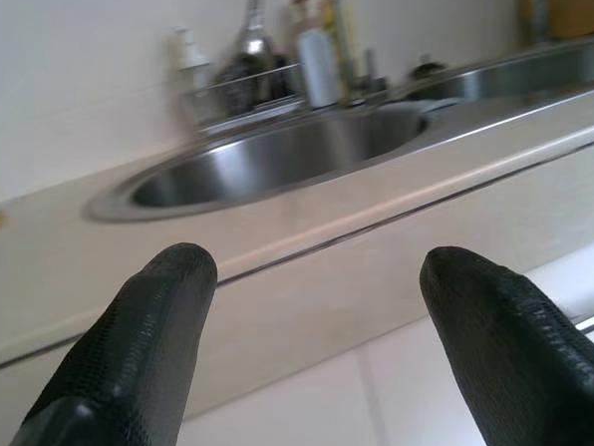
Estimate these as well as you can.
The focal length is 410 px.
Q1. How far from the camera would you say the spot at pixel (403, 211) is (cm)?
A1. 23.3 cm

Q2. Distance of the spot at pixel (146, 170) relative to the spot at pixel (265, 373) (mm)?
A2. 460 mm

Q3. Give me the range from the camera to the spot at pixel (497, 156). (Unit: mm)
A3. 264 mm

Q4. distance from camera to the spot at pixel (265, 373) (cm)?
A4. 23.7 cm

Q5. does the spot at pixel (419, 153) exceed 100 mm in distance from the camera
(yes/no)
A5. yes

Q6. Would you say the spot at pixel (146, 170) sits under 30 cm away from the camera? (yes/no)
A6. no

